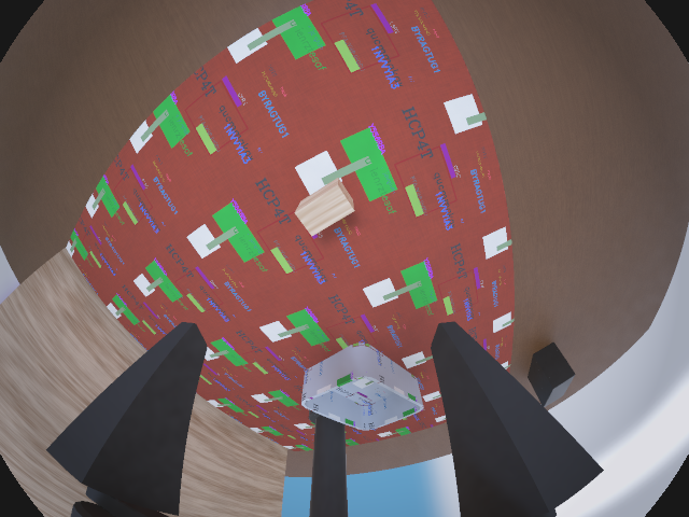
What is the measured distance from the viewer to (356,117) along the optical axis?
7.71 inches

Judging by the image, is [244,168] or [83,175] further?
[83,175]

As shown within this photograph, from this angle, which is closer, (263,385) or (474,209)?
(474,209)

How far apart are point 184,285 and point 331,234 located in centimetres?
21.4

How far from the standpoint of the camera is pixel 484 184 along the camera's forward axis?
0.23m

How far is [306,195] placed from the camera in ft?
0.76

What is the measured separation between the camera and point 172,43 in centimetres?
54.4

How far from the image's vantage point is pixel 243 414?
1.549ft

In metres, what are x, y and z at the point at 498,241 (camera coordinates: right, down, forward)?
(0.187, -0.020, 0.258)

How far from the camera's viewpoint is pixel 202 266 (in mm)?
269

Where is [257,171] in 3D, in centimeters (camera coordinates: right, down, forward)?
(-8.4, -8.4, 21.8)

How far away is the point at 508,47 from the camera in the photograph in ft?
1.88

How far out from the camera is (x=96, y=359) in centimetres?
26.7

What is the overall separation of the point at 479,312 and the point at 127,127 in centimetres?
141.1

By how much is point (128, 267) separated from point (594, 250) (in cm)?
214.6

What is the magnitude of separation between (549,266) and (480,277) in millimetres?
1303

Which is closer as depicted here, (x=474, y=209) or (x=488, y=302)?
(x=474, y=209)
